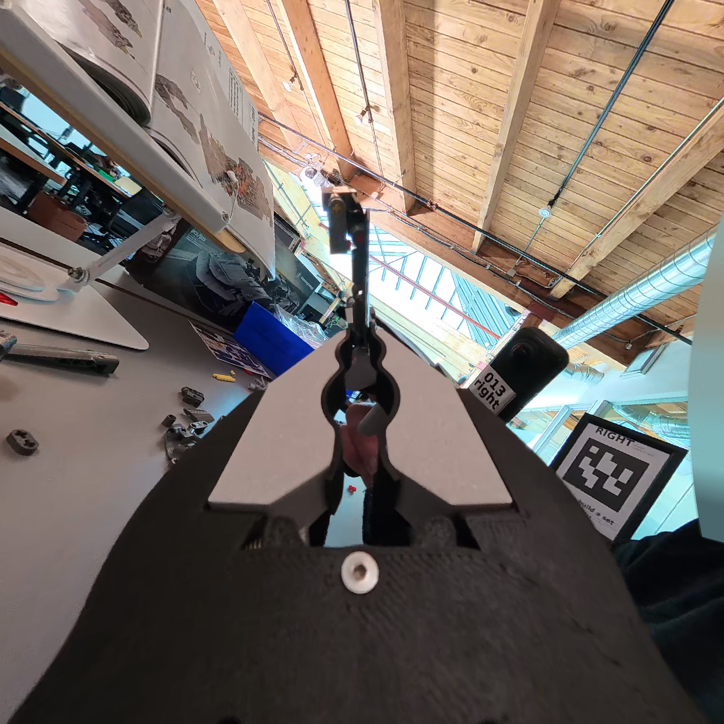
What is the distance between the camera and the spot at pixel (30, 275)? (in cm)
29.0 cm
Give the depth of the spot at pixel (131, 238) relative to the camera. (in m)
0.340 m
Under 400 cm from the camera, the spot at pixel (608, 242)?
Yes
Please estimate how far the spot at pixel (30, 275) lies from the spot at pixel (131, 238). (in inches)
3.7 in
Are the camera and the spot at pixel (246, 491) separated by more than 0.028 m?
Yes
